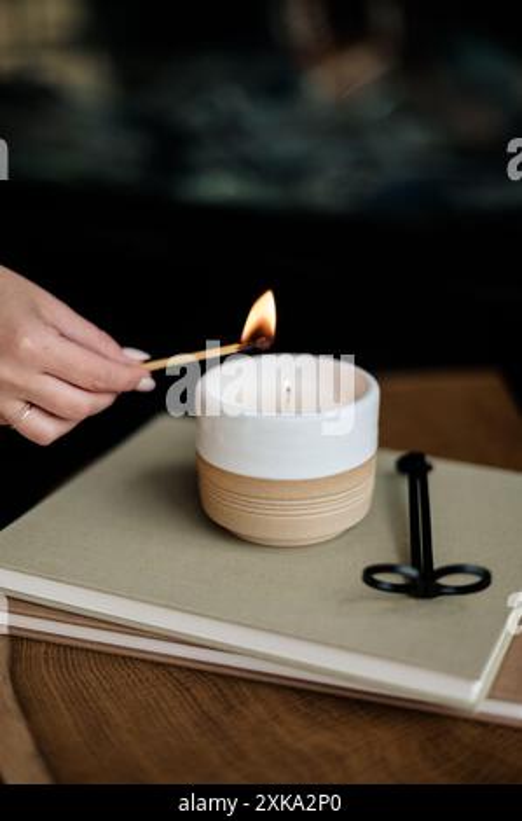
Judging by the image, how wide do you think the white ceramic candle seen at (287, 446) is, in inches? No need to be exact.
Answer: The true width of the white ceramic candle seen at (287, 446) is 3 inches.
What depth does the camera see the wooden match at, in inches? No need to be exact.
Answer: By my estimate, the wooden match is 28 inches from the camera.
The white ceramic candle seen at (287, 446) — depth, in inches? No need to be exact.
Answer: The depth of the white ceramic candle seen at (287, 446) is 26 inches.
